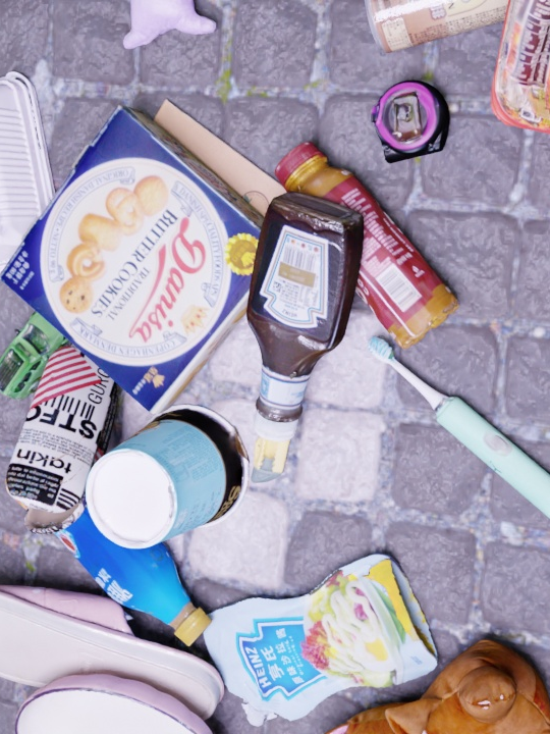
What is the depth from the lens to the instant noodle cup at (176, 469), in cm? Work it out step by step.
Edge pixels: (89, 515), (241, 439)
Actual span across the view ≈ 13.9 cm
Span in the image = √((241 - 89)² + (515 - 439)²) = 170 px
Focal length ≈ 930 px
Depth = focal length × actual span / span in the image = 930 × 13.9 / 170 = 76.0 cm
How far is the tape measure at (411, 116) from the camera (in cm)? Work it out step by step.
Edge pixels: (410, 80), (410, 158)
Actual span across the view ≈ 6.0 cm
Span in the image = 158 - 80 = 78 px
Depth = focal length × actual span / span in the image = 930 × 6.0 / 78 = 71.5 cm
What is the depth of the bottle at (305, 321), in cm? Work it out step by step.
Edge pixels: (319, 198), (277, 423)
Actual span across the view ≈ 17.7 cm
Span in the image = √((319 - 277)² + (423 - 198)²) = 229 px
Depth = focal length × actual span / span in the image = 930 × 17.7 / 229 = 71.9 cm
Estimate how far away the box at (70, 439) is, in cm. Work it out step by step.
Edge pixels: (95, 366), (27, 526)
Actual span across the view ≈ 14.6 cm
Span in the image = √((95 - 27)² + (526 - 366)²) = 174 px
Depth = focal length × actual span / span in the image = 930 × 14.6 / 174 = 78.0 cm
